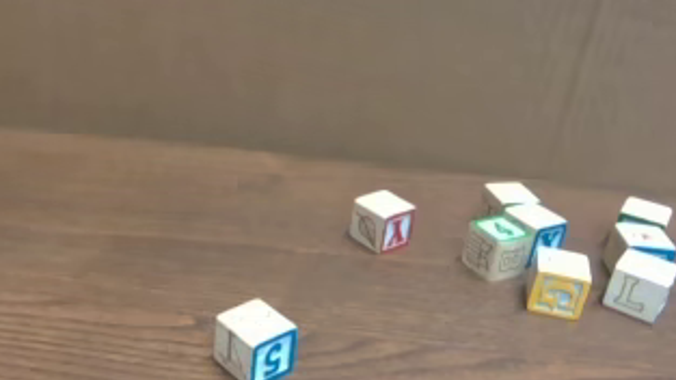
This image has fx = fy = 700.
the depth at the spot at pixel <7, 186>, in mm? 516 millimeters
Looking at this photo, what's the depth of the spot at pixel <579, 39>, in mm? 584 millimeters
What is the Euclidean distance between the spot at pixel <212, 361> and the spot at pixel <627, 128>, in mm? 414 millimeters
At what distance from the camera does the spot at pixel <582, 186> appear, in mm? 632 millimeters
Estimate the camera's range to the spot at pixel <627, 128>. (Unit: mm) 614 millimeters
